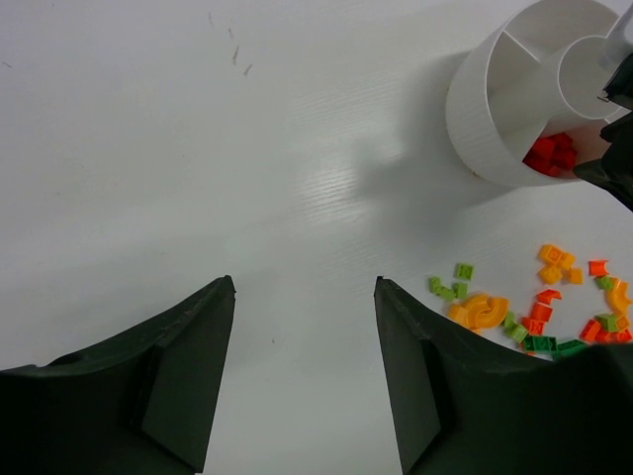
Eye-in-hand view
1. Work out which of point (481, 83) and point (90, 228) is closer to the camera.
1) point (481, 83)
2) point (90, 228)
1
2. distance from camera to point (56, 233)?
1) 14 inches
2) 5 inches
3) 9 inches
1
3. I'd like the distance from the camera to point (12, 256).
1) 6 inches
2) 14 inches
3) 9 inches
2
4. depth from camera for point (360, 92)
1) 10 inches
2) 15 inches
2
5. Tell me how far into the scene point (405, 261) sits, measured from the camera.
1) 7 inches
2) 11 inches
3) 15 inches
3
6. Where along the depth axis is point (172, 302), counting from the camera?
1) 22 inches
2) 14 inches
2
